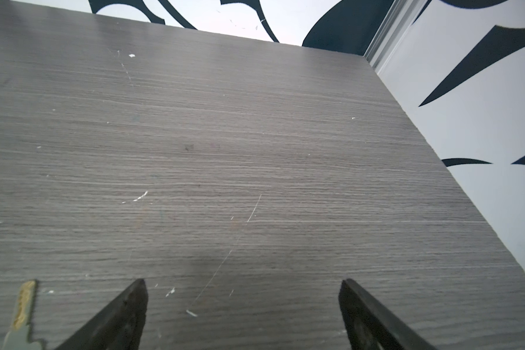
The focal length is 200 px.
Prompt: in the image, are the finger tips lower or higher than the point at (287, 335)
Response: The finger tips are higher in the image.

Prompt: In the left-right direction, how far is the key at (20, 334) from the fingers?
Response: The left-right offset of the key at (20, 334) with respect to the end effector is 4.8in to the left.

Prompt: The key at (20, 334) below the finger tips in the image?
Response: Yes.

